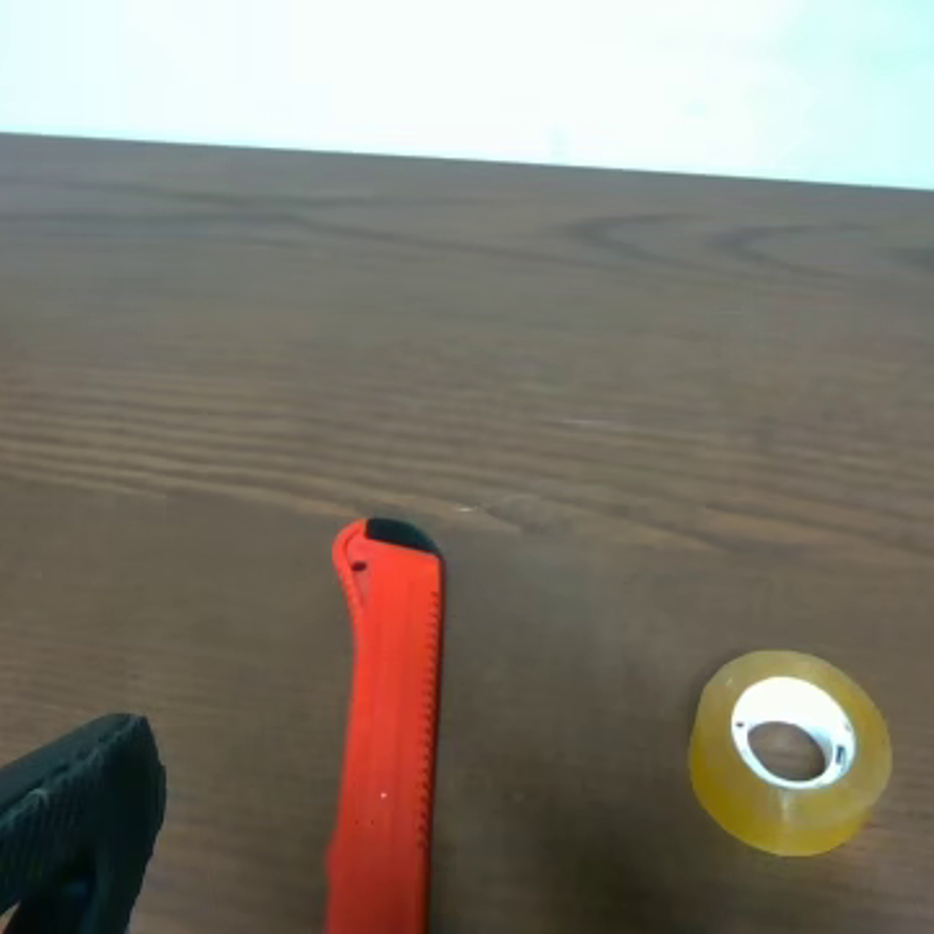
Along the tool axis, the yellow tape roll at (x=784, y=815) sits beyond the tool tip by 8.9 cm.
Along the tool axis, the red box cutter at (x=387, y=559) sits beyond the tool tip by 17.0 cm.
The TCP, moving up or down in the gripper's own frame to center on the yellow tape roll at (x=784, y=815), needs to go 10.8 cm down.
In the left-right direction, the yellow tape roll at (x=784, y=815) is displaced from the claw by 6.4 cm right.
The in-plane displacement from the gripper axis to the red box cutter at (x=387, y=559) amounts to 5.3 cm left and 8.0 cm down.
